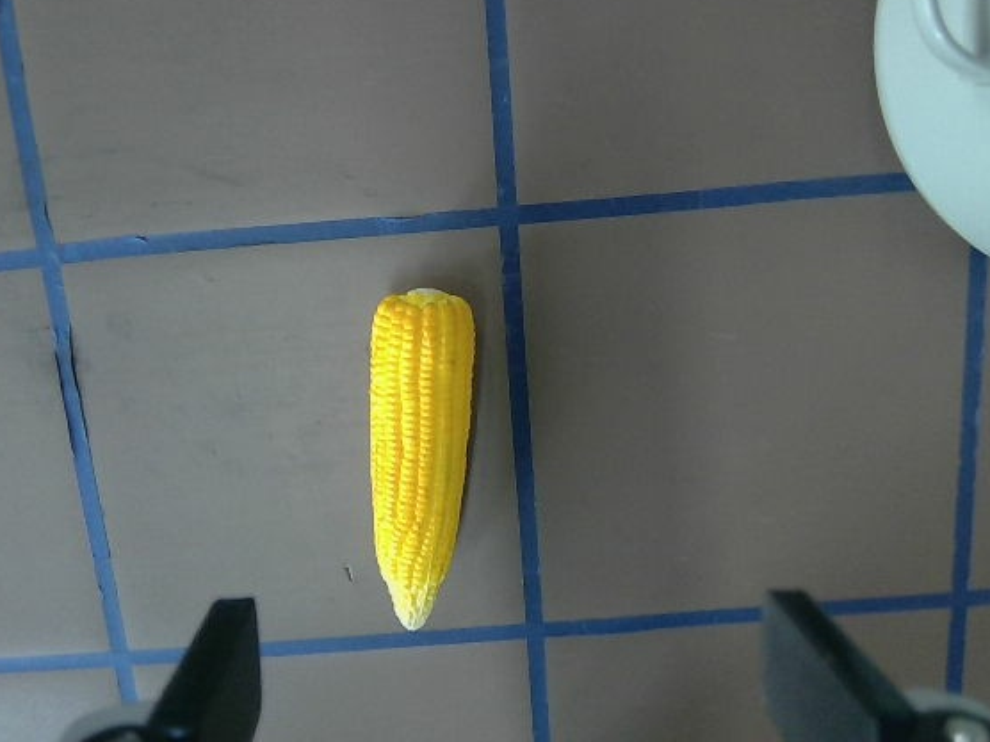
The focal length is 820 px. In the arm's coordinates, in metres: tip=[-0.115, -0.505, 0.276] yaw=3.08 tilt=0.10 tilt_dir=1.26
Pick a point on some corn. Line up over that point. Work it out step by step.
Corn: pixel (424, 324)
Where the gripper would land: (477, 332)
Gap right in the picture ≈ -0.025 m
Gap up in the picture ≈ 0.008 m
Picture right, in the arm's axes = (cos(yaw), sin(yaw)) = (cos(3.08), sin(3.08)) = (-0.998, 0.062)
Picture up, in the arm's axes = (-sin(yaw), cos(yaw)) = (-0.062, -0.998)
Move = gap right × picture right + gap up × picture up = -0.025 × (-0.998, 0.062) + 0.008 × (-0.062, -0.998) = (0.024, -0.010) m
Target = tip + move = (-0.115, -0.505) + (0.024, -0.010) = (-0.091, -0.515) m
Distance to move = √(0.024² + (-0.010)²) = 0.026 m
Lined up before moving (within 0.02 m)? 0.026 ≥ 0.02, so no
